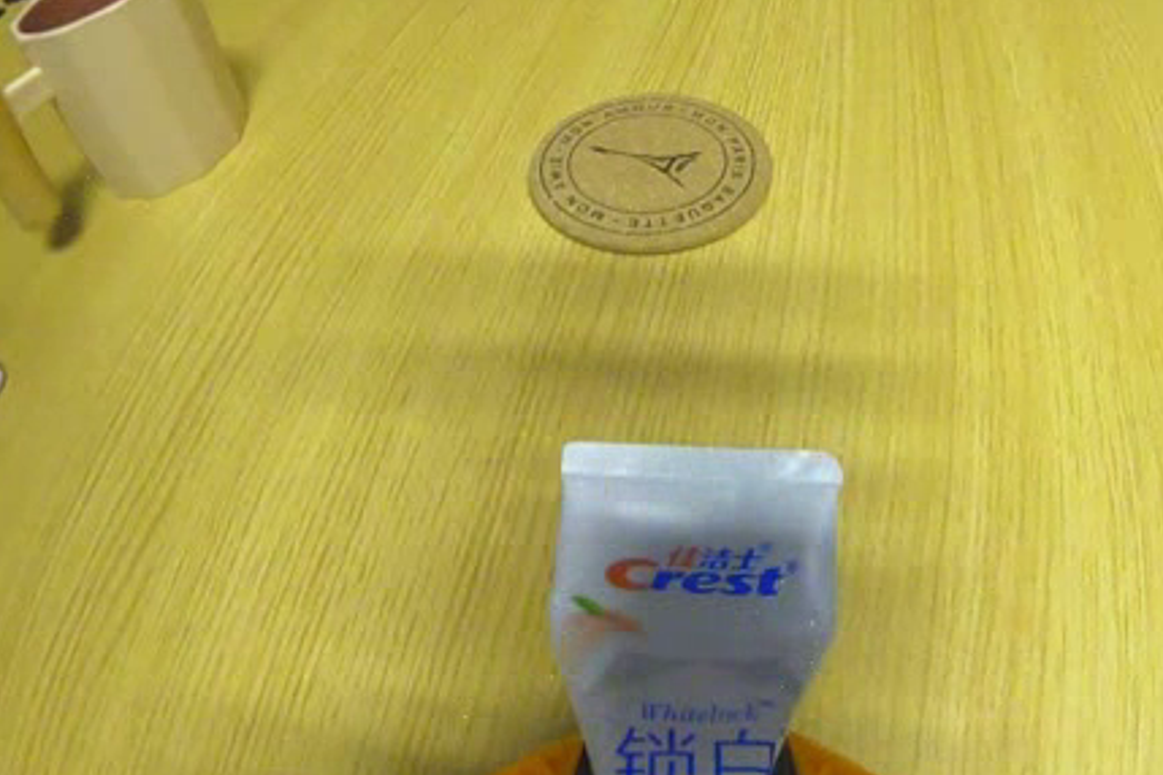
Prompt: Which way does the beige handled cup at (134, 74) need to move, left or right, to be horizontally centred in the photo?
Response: right

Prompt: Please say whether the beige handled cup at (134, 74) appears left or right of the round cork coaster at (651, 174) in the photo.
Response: left

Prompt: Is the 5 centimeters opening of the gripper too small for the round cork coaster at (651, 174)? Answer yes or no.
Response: yes

